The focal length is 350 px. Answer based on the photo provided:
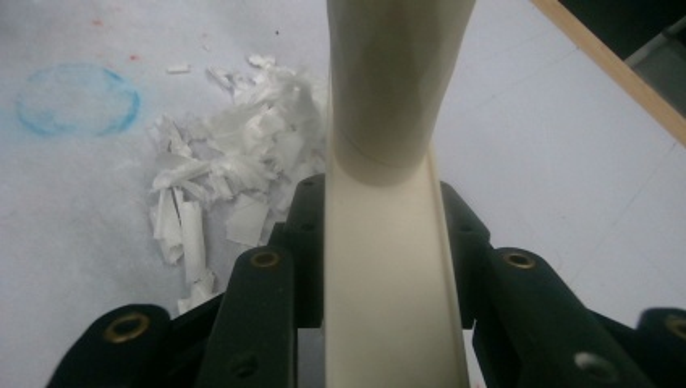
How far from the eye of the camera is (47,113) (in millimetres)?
157

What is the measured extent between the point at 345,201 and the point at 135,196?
112 millimetres

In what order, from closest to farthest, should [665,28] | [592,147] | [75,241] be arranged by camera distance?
[75,241] → [592,147] → [665,28]

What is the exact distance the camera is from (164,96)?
0.587 feet

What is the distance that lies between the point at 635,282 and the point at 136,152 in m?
0.294

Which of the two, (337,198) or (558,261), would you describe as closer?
(337,198)

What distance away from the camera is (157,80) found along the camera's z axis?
18.2 centimetres

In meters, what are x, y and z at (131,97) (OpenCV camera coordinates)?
(-0.104, -0.048, 0.173)

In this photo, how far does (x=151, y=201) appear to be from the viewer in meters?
0.154

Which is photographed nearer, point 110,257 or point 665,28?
point 110,257

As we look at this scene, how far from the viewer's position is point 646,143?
0.294 meters

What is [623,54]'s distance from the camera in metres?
1.308

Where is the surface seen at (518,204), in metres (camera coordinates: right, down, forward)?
(0.110, 0.007, 0.219)

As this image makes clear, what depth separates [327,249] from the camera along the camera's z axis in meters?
0.079

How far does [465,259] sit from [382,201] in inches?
0.92

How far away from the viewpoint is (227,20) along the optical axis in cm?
21.5

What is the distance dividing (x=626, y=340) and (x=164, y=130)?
0.183m

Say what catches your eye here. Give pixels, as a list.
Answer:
- blue ring (76, 101)
